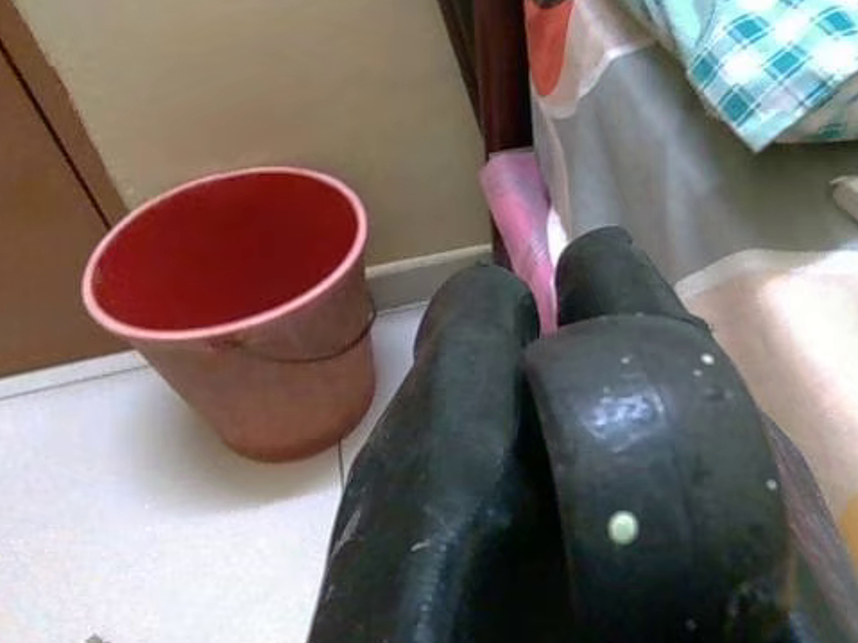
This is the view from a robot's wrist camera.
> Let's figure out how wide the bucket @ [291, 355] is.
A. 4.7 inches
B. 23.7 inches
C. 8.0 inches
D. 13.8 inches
D
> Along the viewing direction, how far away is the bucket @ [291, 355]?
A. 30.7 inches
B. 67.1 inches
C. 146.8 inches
A
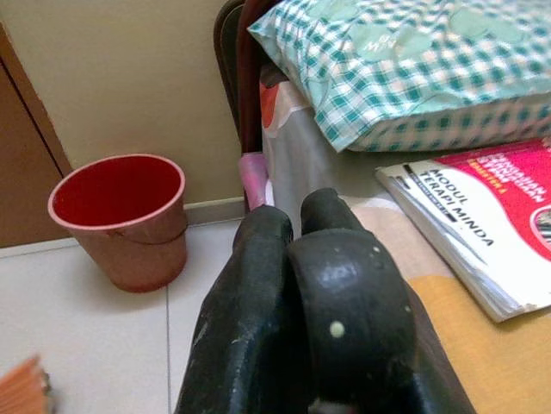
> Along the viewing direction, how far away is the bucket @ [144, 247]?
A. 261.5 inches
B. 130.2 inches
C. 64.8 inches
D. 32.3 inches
D
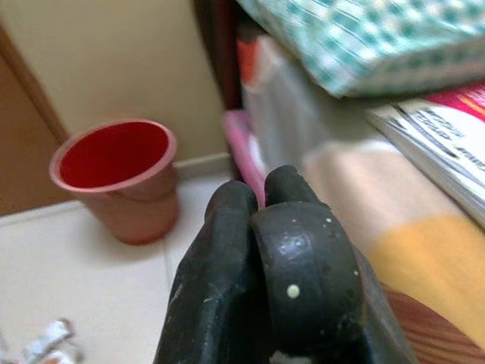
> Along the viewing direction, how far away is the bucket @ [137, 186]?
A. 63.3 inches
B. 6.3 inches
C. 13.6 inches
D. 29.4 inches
D
